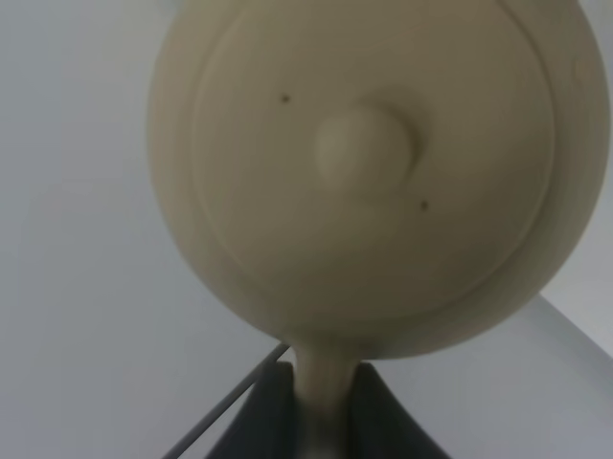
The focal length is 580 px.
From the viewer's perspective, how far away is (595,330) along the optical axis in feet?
0.798

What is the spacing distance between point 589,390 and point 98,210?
0.763 feet

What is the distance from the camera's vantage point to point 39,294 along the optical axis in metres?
0.285

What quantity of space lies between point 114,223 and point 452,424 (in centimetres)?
18.0

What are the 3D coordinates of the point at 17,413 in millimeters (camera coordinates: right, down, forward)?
(-146, 94, 299)

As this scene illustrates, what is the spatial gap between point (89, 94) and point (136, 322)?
11.0cm

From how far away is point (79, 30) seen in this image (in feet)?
0.832

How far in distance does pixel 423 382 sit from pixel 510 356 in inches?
1.52

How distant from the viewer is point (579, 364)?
24.7 centimetres

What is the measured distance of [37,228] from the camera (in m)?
0.279

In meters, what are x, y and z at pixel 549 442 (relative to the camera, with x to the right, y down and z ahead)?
(0.102, 0.090, 0.246)

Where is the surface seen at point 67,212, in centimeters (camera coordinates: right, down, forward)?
(-11.3, -0.7, 27.8)

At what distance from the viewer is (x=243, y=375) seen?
0.288m

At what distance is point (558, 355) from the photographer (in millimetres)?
248

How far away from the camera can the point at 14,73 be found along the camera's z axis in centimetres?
25.5

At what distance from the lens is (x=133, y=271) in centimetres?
28.4

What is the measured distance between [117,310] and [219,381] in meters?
0.061

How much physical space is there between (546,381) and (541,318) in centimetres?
2.7
